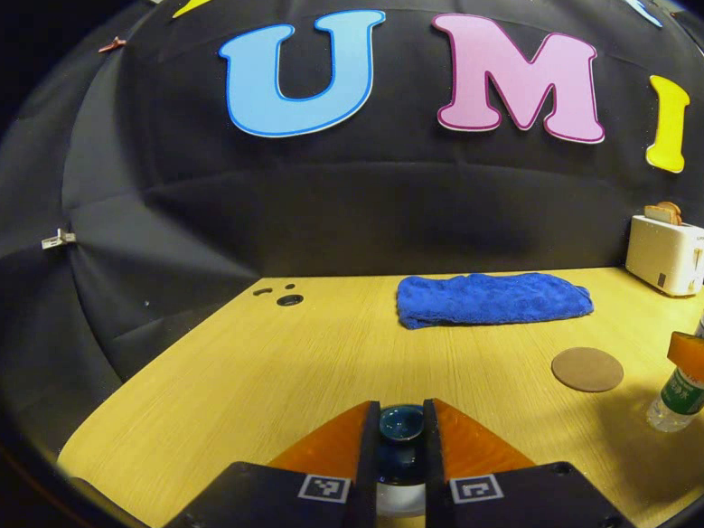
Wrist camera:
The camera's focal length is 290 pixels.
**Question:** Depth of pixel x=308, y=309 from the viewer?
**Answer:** 52.1 centimeters

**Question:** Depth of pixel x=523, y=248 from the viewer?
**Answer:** 52.9 centimeters

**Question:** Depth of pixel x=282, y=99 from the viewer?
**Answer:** 44.5 centimeters

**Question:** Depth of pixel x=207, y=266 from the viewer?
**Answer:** 66.2 centimeters

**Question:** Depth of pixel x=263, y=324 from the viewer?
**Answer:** 48.0 centimeters

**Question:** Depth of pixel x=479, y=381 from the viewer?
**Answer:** 27.0 centimeters

